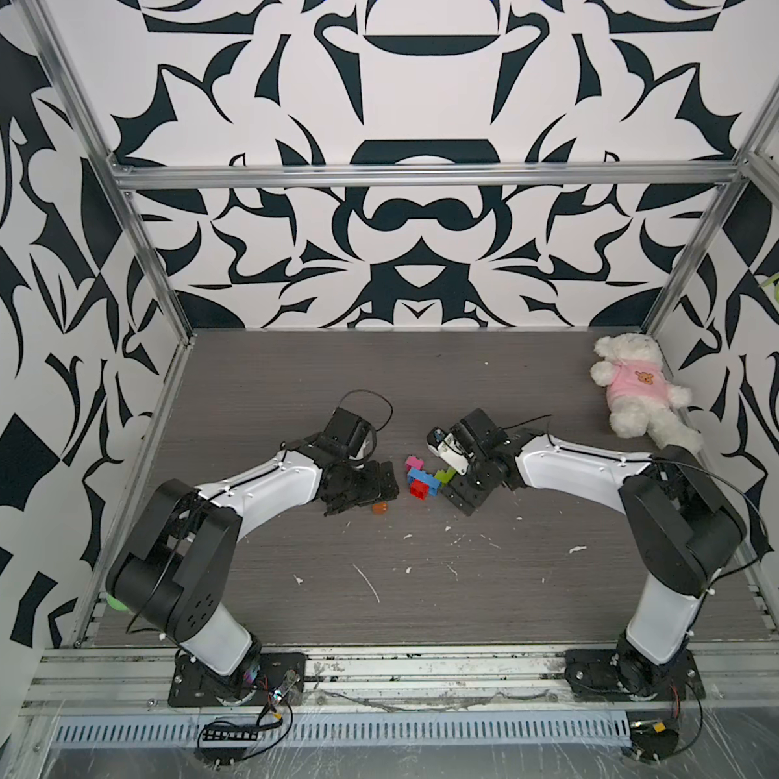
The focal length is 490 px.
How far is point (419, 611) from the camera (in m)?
0.821
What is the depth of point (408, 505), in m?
0.940
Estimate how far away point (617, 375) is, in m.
1.023
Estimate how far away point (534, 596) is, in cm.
83.8
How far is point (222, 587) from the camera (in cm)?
48.2
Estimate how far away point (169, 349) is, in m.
1.236
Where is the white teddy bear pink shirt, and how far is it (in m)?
(643, 398), 1.002 m
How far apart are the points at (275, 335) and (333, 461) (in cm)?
65.0
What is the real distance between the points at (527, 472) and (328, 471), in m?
0.268
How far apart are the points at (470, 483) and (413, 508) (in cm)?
14.0
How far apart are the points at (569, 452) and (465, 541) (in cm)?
35.4
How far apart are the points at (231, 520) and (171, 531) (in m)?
0.086
